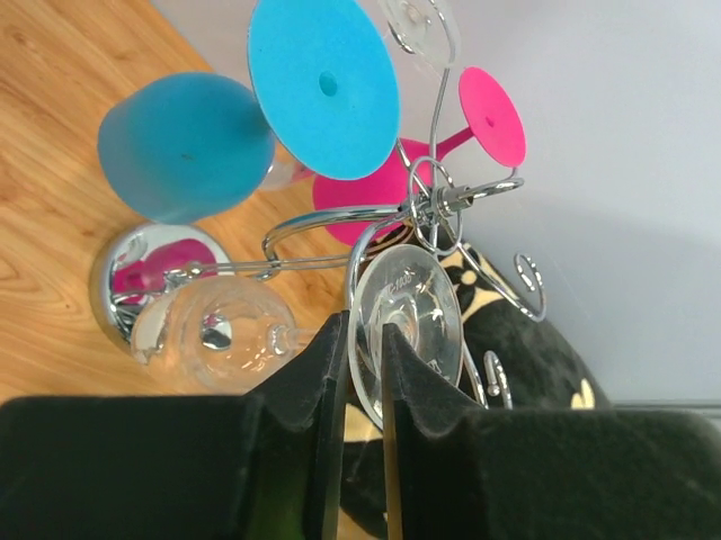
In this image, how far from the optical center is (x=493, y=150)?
0.988 ft

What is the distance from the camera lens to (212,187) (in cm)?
21.6

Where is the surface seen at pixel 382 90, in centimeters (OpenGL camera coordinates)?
(0.6, 7.8, -18.6)

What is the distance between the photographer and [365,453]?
480 millimetres

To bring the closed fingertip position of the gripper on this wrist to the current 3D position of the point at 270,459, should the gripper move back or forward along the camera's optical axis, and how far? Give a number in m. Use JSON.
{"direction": "back", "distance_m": 0.104}

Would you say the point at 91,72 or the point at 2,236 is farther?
the point at 91,72

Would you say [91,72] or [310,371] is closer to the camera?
[310,371]

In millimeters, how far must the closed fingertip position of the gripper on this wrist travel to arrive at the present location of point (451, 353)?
49

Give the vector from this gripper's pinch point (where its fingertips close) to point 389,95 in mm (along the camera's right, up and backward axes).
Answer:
(10, 96, -39)

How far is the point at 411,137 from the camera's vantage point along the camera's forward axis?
1.813ft

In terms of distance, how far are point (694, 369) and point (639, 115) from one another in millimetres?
578

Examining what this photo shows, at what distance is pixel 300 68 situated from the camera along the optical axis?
0.509 feet

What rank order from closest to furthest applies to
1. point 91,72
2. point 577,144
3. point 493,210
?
point 91,72 → point 577,144 → point 493,210

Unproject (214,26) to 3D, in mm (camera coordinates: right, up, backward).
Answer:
(-175, 284, -498)

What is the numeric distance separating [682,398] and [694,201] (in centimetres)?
56.2

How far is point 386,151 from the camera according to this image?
182 mm

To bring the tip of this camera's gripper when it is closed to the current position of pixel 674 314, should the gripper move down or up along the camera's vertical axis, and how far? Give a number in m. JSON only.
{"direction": "down", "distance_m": 0.046}

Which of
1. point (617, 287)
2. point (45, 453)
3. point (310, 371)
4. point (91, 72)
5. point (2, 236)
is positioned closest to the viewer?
point (45, 453)

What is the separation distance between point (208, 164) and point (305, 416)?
0.173 metres

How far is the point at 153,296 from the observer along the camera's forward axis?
41.5cm

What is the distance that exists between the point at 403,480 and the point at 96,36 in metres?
0.543

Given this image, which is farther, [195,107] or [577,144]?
[577,144]

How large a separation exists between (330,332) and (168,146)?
139 mm

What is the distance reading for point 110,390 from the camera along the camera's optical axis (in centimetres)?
39.2

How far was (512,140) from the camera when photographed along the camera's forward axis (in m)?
0.317

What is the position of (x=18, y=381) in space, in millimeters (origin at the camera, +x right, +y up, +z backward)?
(-276, -86, -344)

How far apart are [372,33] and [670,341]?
79.5 centimetres
